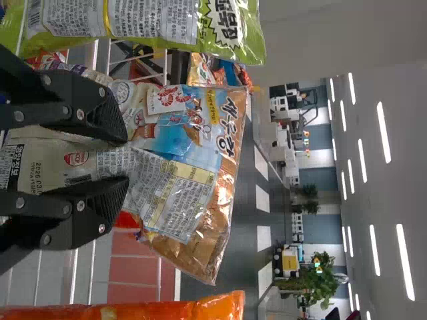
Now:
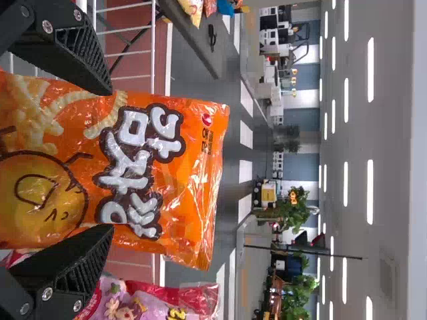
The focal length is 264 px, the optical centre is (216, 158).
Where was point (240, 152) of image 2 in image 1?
[257, 217]
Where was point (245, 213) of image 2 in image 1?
[266, 285]
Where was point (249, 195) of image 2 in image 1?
[269, 263]
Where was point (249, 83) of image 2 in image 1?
[263, 148]
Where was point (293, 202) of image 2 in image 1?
[318, 270]
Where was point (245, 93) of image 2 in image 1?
[259, 157]
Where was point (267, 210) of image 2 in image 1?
[290, 280]
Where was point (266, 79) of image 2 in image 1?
[279, 143]
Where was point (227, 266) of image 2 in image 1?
out of view
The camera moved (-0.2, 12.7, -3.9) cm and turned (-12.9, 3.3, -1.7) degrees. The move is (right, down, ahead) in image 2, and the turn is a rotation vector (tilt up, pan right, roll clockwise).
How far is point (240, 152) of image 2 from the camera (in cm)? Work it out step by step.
Same point in image 1: (257, 217)
Lens distortion: small
Without the rotation = (257, 217) rotated by (12.9, -3.3, 1.7) degrees = (240, 157)
Disparity in y = 157 - 152 = 5 px, too small to triangulate
Depth by eye ≈ 556.4 cm
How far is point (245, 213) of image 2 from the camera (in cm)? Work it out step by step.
Same point in image 1: (266, 285)
Lens distortion: small
Without the rotation = (266, 285) rotated by (12.9, -3.3, 1.7) degrees = (245, 218)
Disparity in y = 218 - 213 = 5 px, too small to triangulate
Depth by eye ≈ 617.6 cm
